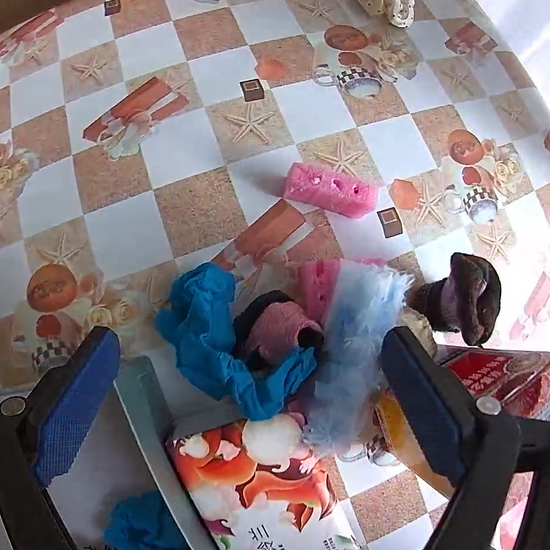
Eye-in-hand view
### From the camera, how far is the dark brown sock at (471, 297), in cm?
Somewhere near 22.1 cm.

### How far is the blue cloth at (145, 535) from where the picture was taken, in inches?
Roughly 7.6 in.

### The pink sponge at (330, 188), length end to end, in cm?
I'd put the pink sponge at (330, 188) at 7.2 cm.

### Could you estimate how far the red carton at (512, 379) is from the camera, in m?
Depth: 0.145 m.

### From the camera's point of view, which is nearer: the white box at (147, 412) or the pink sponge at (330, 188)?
That's the white box.

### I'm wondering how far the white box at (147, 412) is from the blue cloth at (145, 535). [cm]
Just about 11.4 cm.

